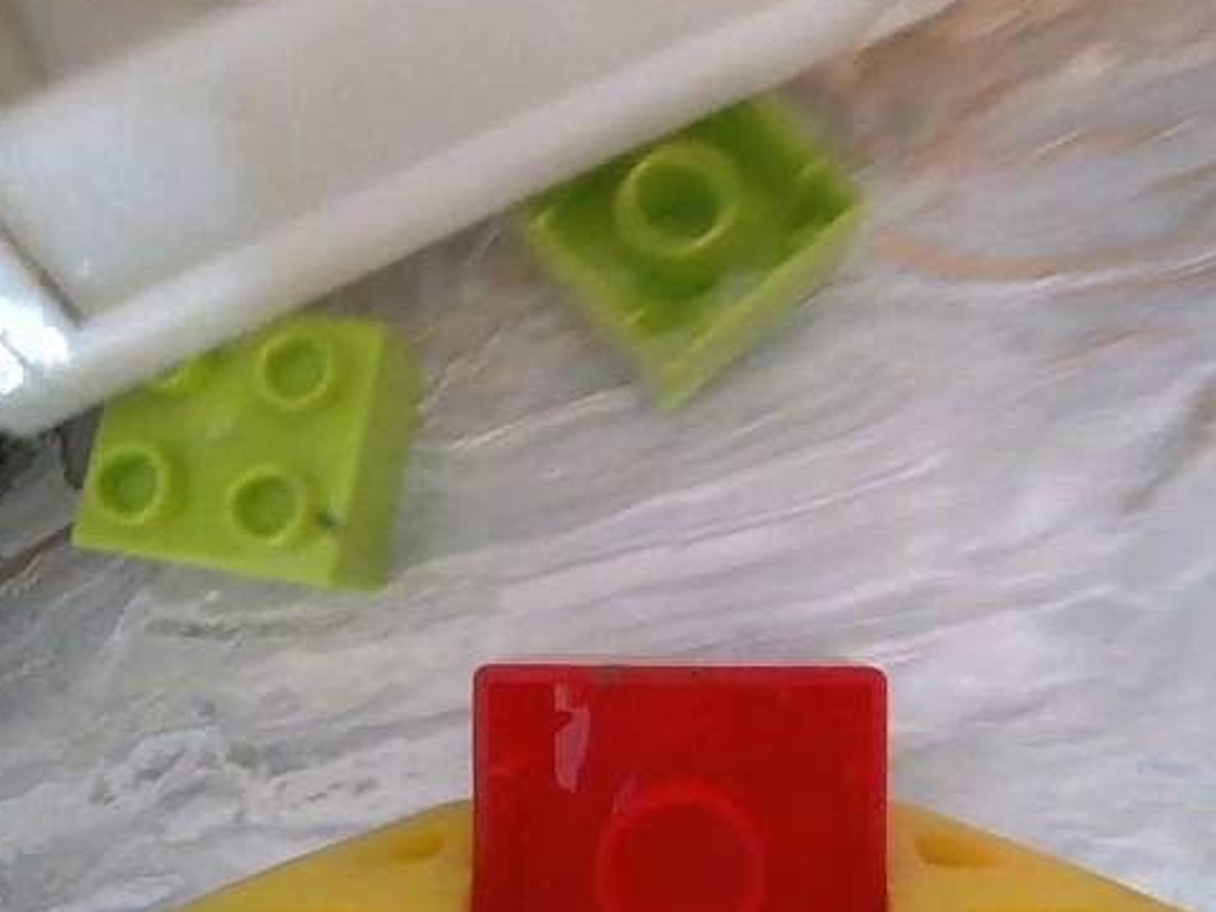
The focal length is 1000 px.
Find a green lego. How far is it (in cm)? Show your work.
Location: (254, 462)
Edges: (106, 414), (403, 463)
Size in pixels = √((403 − 106)² + (463 − 414)²) = 301 px
Physical size ≈ 3.5 cm
Distance from the camera = focal length × physical size ÷ size in pixels = 1000 × 3.5 ÷ 301 = 11.6 cm
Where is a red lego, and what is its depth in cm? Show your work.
Location: (682, 867)
Edges: (472, 880), (885, 880)
Size in pixels = 885 − 472 = 413 px
Physical size ≈ 3.0 cm
Distance from the camera = focal length × physical size ÷ size in pixels = 1000 × 3.0 ÷ 413 = 7.3 cm
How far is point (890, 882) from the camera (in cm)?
7.3
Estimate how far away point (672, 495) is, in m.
0.13
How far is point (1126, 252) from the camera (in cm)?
13.7
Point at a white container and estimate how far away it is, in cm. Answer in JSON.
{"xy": [51, 247], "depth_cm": 9.8}
